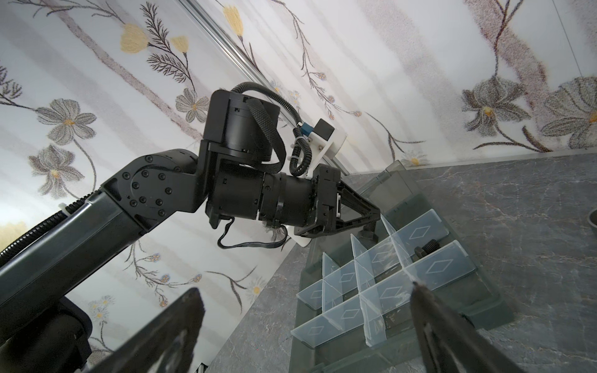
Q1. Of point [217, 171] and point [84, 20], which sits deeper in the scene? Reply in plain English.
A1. point [84, 20]

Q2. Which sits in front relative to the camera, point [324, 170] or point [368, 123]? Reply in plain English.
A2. Point [324, 170], I think.

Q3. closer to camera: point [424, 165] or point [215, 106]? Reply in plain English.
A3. Should be point [215, 106].

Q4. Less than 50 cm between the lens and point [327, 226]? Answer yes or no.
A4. Yes.

